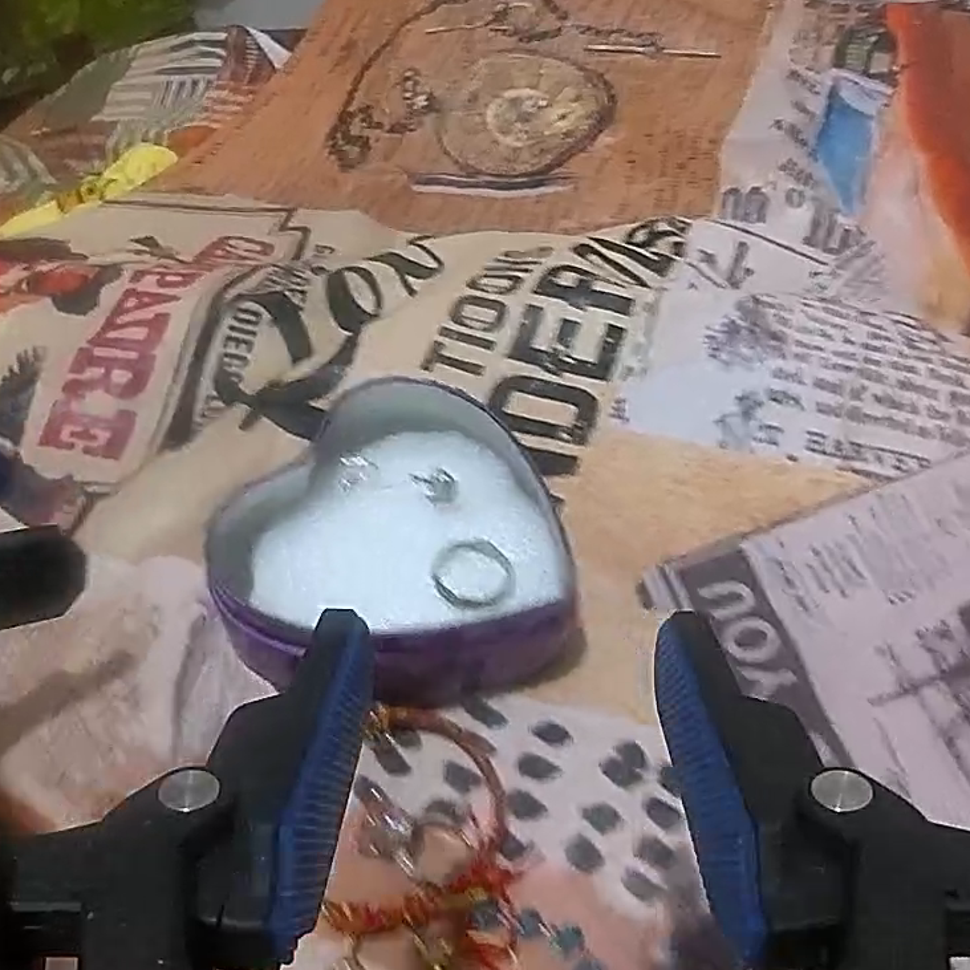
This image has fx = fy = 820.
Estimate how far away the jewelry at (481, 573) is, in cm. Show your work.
Real size: about 2.3 cm
Endpoints: (430, 573), (514, 573)
Size in pixels = 514 - 430 = 84 px
Distance = focal length * real size / size in pixels = 820 * 2.3 / 84 = 22.5 cm
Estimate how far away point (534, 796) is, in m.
0.194
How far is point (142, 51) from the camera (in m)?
1.050
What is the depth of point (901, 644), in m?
0.218
